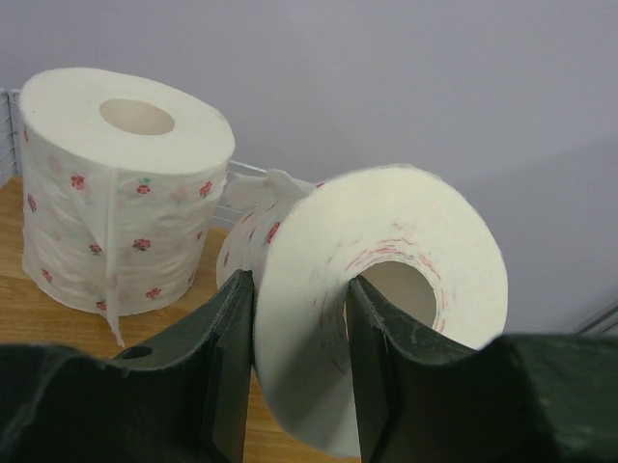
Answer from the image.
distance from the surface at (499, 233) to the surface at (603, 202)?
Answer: ~6.0 inches
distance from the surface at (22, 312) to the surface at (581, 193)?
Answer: ~25.6 inches
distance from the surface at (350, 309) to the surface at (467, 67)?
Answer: ~14.9 inches
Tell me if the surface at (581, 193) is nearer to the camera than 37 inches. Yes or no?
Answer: yes
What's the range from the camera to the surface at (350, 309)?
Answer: ~4.9 inches
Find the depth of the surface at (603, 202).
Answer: ~21.8 inches
